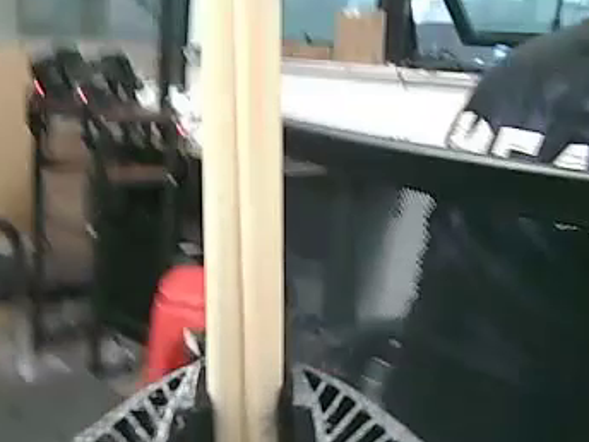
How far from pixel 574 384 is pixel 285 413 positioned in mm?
458

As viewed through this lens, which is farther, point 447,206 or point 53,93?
point 53,93

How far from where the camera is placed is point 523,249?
0.528 metres

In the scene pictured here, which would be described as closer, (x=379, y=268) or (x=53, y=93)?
(x=379, y=268)

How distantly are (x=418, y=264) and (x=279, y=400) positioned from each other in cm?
48.3

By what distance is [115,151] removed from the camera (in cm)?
165.3

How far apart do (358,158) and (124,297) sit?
4.101 ft

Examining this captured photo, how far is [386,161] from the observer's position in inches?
23.21

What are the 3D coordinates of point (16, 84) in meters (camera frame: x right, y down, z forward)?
(-0.620, -0.303, 1.745)

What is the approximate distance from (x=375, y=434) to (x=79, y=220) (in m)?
1.744

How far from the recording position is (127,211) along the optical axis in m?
1.712

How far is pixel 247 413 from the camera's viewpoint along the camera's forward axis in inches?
4.77

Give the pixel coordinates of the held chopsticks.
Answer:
(240,191)

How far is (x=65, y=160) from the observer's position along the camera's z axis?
1728 millimetres

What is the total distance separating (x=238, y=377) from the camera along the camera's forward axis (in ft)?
0.391

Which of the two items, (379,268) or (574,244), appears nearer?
(574,244)

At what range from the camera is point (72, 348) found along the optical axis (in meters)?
1.768

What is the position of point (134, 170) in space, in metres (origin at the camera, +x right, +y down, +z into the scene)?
(-0.342, -0.108, 1.660)
